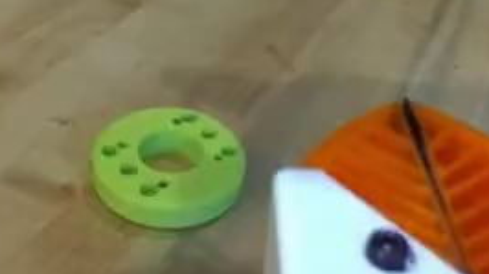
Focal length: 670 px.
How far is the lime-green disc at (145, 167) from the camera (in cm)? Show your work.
Real size ≈ 8.9 cm
Opposite edges: (92, 167), (245, 167)
Size in the image = 245 − 92 = 153 px
Depth = focal length × real size ÷ size in the image = 670 × 8.9 ÷ 153 = 39.0 cm
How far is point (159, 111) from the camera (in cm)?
43.2
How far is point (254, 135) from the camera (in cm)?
45.6
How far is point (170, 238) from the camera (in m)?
0.374
